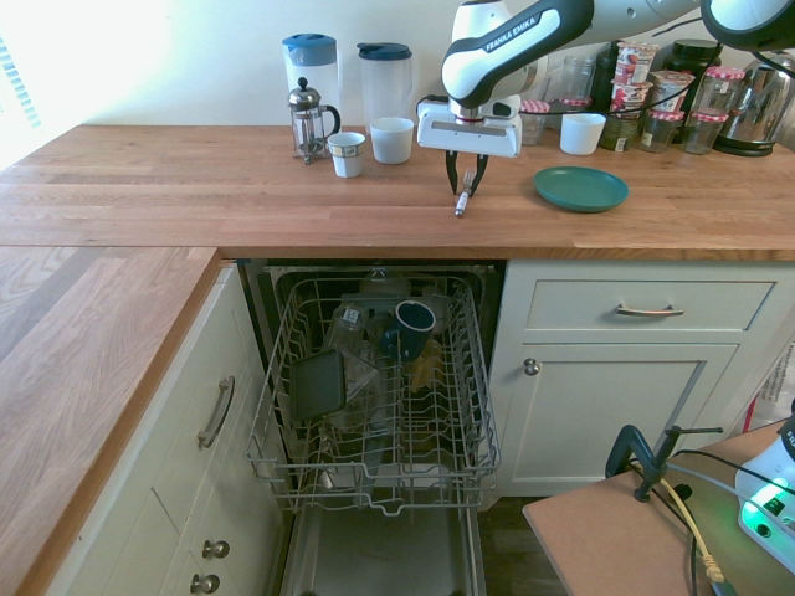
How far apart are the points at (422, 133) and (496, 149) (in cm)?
14.5
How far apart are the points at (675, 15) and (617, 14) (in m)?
0.062
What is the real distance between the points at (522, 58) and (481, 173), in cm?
32.7
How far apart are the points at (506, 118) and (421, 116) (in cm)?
16.0
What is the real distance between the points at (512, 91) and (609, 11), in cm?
20.4
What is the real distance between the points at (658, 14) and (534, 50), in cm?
14.2
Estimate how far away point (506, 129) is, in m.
0.894
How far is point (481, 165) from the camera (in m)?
0.960
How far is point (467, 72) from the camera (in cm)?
71.2
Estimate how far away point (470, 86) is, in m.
0.721
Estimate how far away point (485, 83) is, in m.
0.707
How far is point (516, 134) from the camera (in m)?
0.889
